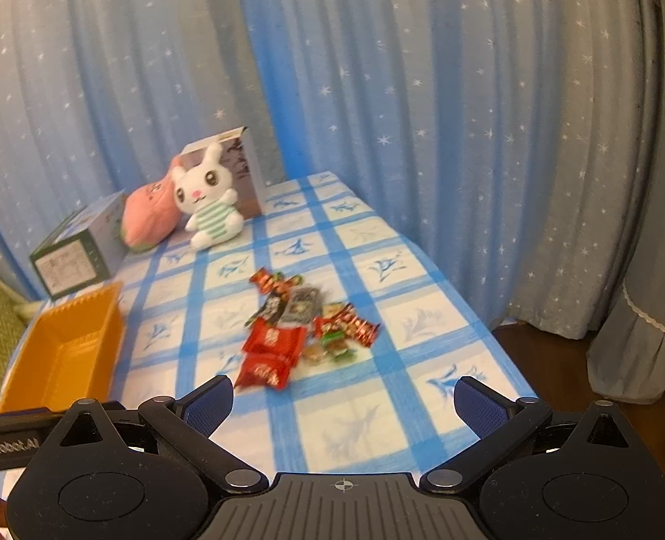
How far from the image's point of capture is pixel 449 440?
262 millimetres

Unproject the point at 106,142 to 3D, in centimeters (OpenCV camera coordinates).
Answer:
(-69.6, -40.6, 84.4)

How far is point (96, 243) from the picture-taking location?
60.1 centimetres

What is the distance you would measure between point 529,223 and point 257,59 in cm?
94.0

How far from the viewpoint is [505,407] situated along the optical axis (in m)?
0.086

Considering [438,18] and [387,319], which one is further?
[438,18]

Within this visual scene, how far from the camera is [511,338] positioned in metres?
1.243

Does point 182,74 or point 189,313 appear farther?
point 182,74

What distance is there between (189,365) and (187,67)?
70.4 centimetres

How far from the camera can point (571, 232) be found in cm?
96.2

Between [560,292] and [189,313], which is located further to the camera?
[560,292]

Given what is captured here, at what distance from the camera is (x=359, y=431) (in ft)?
0.954

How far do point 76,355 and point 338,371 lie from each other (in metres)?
0.451

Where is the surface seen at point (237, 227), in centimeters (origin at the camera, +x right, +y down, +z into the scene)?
(-17.8, -8.1, 62.6)

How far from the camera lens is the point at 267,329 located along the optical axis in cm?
38.8

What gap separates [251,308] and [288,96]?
603mm

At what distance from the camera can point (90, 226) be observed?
1.932 feet
